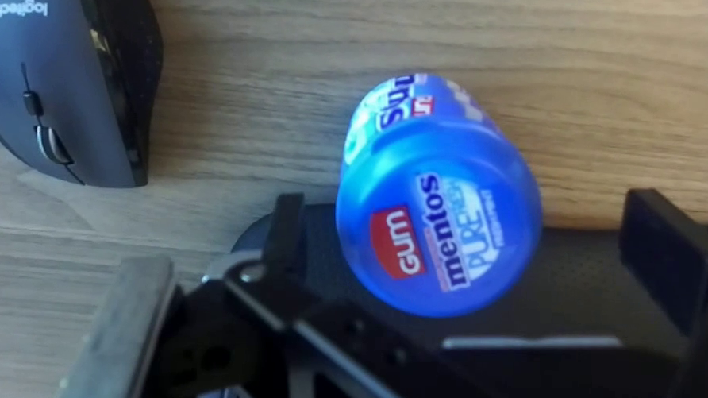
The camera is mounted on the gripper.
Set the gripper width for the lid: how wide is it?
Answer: 2.0 in
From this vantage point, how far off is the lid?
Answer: 5.7 in
